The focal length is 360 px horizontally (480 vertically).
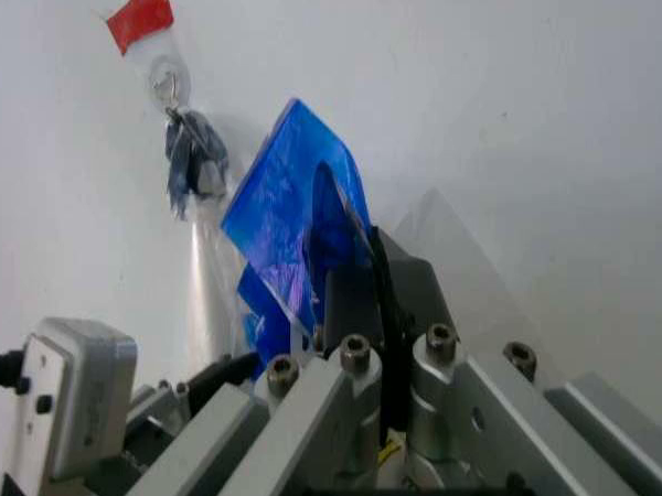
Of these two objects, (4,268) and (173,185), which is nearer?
(173,185)

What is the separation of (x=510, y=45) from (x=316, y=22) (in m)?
0.15

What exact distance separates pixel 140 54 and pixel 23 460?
0.869ft

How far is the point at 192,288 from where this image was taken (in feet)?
1.08

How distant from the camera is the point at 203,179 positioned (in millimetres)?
307

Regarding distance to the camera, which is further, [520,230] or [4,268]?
[4,268]

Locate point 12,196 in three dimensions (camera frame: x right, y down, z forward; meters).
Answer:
(-0.325, -0.039, 0.365)

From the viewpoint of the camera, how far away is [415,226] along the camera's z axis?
305mm

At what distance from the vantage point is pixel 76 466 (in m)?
0.14

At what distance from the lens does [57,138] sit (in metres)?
0.34

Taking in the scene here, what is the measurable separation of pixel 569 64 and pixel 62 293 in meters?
0.49

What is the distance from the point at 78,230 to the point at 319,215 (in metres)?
0.34

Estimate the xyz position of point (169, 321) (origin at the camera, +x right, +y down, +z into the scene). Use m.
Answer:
(-0.162, 0.055, 0.357)

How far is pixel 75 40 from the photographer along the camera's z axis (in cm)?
32.6

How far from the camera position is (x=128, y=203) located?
34.4 cm

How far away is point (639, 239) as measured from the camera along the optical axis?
0.910ft

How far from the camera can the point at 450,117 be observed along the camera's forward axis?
28.7 centimetres

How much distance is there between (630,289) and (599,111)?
0.11 m

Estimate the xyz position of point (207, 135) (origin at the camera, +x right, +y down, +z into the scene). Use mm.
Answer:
(-106, -73, 308)

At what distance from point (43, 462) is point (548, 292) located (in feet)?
1.09

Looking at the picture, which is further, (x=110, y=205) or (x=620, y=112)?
(x=110, y=205)
